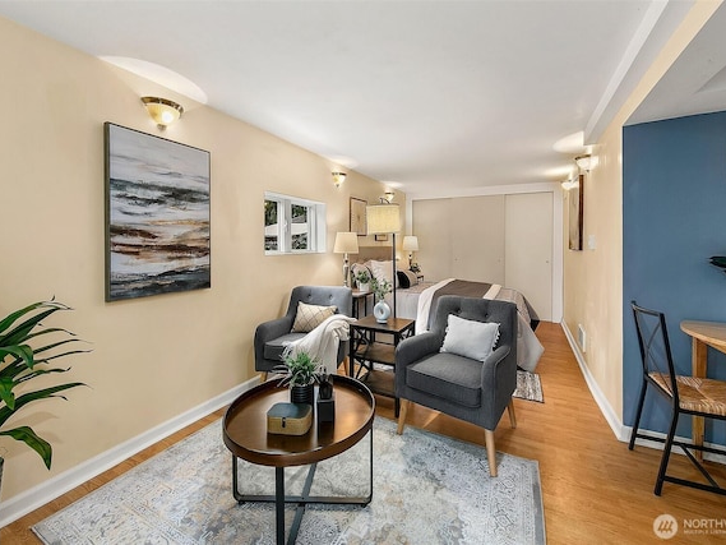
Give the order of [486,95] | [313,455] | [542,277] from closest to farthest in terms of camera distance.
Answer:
[313,455]
[486,95]
[542,277]

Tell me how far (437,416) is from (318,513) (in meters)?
1.25

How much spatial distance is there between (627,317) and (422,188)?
4.47 m

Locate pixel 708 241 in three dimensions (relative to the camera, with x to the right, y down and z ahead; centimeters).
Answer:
(210, -19, 206)

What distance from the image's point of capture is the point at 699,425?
207cm

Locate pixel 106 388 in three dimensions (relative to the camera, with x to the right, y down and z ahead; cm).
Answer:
(-155, 70, 205)

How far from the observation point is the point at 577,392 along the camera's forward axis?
119 inches

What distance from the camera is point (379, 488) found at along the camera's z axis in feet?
6.00

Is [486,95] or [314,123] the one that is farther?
[314,123]

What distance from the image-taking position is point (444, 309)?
106 inches

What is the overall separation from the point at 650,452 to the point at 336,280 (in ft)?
10.9

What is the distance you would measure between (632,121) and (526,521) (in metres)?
2.41

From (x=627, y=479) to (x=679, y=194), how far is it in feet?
5.67

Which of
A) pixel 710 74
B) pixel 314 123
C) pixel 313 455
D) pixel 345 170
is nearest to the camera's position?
pixel 313 455

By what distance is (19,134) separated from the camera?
1680 mm

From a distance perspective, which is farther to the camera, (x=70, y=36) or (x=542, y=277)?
(x=542, y=277)

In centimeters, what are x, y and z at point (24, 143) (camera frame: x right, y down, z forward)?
(-170, -65, 170)

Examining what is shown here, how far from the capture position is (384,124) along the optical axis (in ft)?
9.98

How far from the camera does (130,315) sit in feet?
7.13

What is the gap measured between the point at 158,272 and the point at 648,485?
319 centimetres

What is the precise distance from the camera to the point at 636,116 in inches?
82.2

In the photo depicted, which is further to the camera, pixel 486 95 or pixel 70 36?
pixel 486 95

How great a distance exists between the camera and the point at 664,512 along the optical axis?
1671 millimetres
